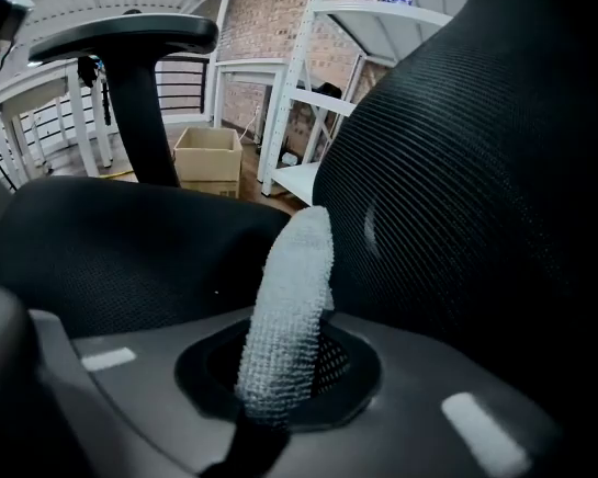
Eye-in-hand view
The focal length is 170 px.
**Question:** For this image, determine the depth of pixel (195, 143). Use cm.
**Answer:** ~84.9 centimeters

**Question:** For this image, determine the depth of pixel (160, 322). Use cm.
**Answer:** ~8.5 centimeters

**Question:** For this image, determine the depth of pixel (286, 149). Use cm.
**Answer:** ~147.8 centimeters

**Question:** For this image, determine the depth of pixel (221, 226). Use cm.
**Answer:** ~15.2 centimeters

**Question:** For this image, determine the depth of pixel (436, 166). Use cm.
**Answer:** ~7.5 centimeters

